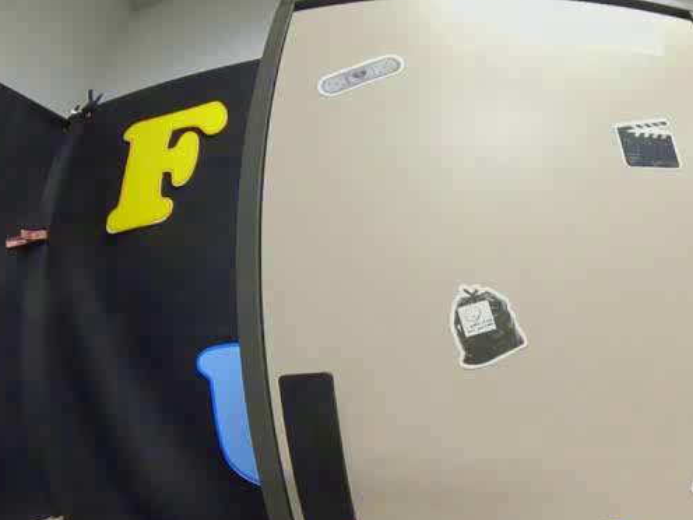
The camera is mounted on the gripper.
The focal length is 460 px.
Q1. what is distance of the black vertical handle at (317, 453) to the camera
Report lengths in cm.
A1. Roughly 25.9 cm.

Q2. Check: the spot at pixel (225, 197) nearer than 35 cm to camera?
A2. No.

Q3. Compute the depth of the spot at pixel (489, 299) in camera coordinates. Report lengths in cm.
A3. Roughly 25.5 cm.

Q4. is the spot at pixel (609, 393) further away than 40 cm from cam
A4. No.

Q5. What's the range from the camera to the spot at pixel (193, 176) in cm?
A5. Roughly 84.5 cm.

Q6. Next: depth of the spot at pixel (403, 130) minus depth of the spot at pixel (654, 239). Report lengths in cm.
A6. Roughly 6.4 cm.

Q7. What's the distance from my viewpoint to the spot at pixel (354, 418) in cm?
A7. Roughly 25.8 cm.

